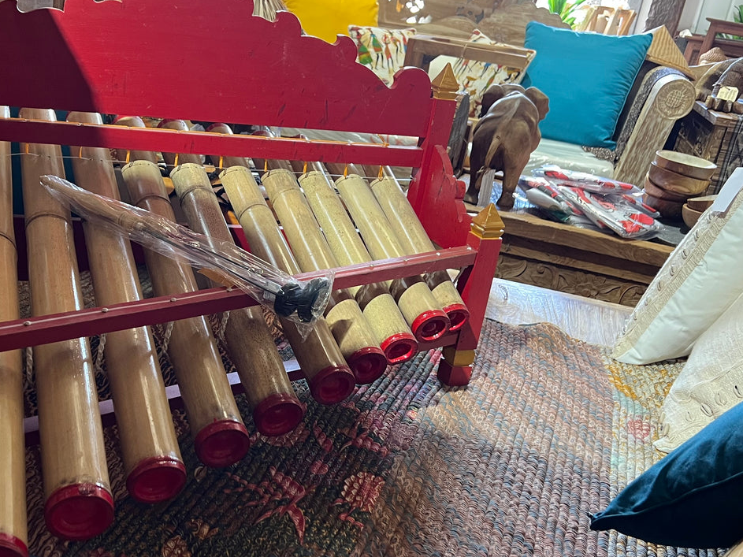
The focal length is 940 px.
[INFO] less depth (the teal velvet pillow at [584, 80] vs the red packaged item at [612, 211]): red packaged item
[INFO] the spot at pixel [532, 248] farther than the spot at pixel [42, 267] by (m): 1.07
[INFO] true distance the teal velvet pillow at [584, 80] to the red packaged item at [612, 211] (m): 0.93
